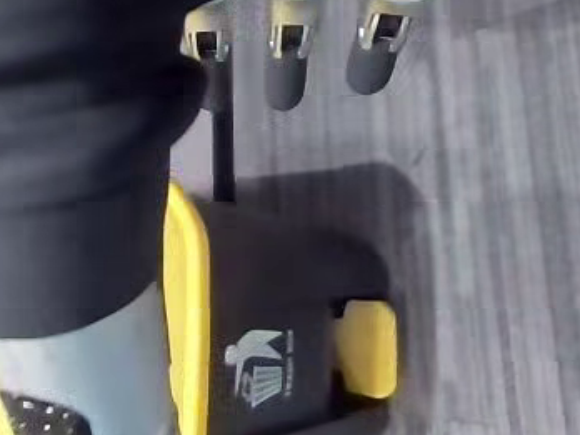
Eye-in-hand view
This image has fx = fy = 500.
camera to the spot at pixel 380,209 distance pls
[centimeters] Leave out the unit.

74.6

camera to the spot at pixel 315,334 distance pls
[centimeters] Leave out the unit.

58.0

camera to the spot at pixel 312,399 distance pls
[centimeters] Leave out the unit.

56.8

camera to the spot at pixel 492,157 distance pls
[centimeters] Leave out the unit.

65.7

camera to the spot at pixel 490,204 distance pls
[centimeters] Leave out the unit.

65.3

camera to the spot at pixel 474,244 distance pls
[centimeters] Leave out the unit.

66.3

